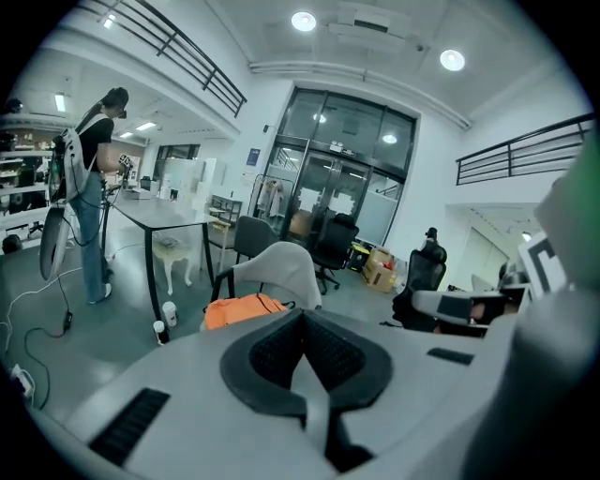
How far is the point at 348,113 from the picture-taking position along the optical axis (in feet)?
9.62

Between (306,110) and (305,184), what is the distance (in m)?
2.23

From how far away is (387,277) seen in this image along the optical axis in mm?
2391

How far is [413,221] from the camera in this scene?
106.69 inches

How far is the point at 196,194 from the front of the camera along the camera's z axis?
322.0 centimetres

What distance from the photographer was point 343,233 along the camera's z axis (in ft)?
7.06

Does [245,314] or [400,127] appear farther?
[400,127]

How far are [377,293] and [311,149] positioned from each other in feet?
11.70

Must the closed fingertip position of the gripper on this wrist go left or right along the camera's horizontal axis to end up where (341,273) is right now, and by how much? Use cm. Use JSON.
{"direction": "right", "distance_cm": 88.5}

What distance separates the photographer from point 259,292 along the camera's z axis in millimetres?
1493

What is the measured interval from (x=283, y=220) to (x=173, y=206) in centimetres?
259.7

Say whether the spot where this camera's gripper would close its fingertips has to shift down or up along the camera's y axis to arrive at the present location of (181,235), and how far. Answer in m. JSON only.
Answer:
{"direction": "up", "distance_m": 0.127}

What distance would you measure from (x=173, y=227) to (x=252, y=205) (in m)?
3.00

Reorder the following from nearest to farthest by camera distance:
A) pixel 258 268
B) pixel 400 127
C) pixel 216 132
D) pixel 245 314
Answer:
pixel 245 314, pixel 258 268, pixel 400 127, pixel 216 132

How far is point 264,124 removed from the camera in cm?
302.3

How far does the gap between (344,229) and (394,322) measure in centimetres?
154.3

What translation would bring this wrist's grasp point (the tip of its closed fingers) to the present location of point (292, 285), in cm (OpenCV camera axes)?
(-4.4, 20.9, 68.3)

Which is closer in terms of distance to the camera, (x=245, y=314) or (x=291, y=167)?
(x=245, y=314)

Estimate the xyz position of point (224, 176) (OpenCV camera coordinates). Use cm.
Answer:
(-202.3, -174.4, 345.4)

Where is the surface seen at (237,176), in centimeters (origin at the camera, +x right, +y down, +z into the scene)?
(-159.0, -166.7, 338.1)

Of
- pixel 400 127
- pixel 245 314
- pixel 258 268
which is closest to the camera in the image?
pixel 245 314

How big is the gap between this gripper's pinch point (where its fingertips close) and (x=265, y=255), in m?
0.72

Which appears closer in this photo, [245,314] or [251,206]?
[245,314]

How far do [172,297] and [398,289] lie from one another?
368.5 centimetres

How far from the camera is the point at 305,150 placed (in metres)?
3.24

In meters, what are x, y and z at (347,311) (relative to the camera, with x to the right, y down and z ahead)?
(0.611, 0.895, 1.604)

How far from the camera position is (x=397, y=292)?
8.324ft
